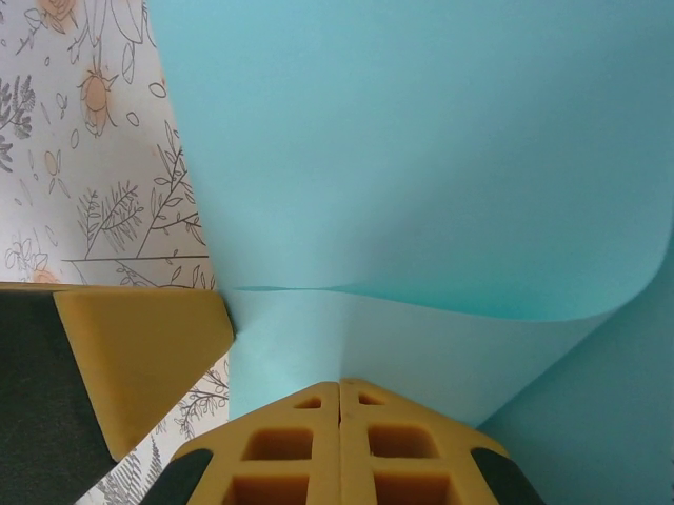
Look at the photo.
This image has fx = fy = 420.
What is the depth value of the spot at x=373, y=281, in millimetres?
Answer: ~82 millimetres
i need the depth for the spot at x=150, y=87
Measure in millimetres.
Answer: ~110 millimetres
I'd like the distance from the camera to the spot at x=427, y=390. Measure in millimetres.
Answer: ~79 millimetres
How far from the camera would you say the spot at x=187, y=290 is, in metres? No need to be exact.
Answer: ~0.10 metres
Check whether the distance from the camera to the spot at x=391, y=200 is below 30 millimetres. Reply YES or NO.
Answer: NO
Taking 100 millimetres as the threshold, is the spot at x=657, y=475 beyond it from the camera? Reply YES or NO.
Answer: NO
